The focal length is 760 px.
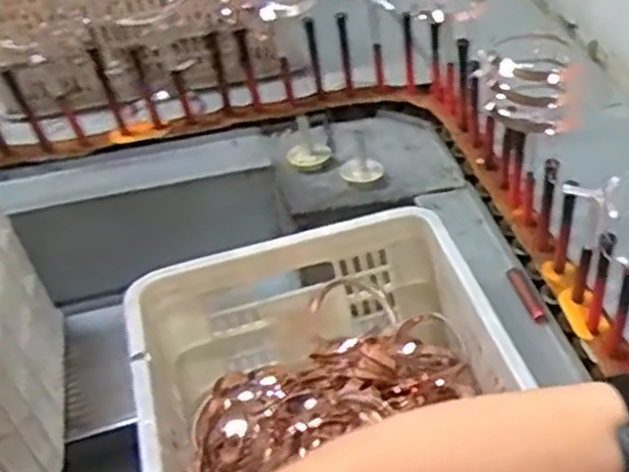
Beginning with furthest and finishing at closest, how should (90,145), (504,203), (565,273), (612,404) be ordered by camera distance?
(90,145), (504,203), (565,273), (612,404)

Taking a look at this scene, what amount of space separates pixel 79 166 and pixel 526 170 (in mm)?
662

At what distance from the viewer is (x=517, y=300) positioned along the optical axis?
92.8 centimetres

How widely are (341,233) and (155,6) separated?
0.615 m

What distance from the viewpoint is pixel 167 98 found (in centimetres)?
140.9

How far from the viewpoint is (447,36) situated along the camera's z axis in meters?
1.228

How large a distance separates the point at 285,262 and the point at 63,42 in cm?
60.6

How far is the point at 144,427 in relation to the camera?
2.520 ft

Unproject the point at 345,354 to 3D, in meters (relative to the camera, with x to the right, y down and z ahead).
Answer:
(0.039, 0.132, 0.867)

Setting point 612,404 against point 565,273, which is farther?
point 565,273

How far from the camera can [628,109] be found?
129.7cm

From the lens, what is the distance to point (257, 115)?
1315 mm

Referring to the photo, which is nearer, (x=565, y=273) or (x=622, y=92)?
(x=565, y=273)

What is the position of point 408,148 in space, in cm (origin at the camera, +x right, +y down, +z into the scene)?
(15.5, -13.8, 122.5)

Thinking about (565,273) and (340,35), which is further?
(340,35)

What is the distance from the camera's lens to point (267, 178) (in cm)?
122.6

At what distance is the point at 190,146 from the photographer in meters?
1.282

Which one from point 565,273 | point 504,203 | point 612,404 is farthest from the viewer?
point 504,203

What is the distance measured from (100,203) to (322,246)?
0.425 meters

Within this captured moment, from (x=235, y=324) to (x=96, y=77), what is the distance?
23.88 inches

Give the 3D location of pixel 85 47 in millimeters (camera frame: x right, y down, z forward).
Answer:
(-329, -287, 1355)

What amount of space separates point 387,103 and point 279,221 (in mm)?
318

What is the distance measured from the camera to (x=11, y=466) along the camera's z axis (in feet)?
3.303
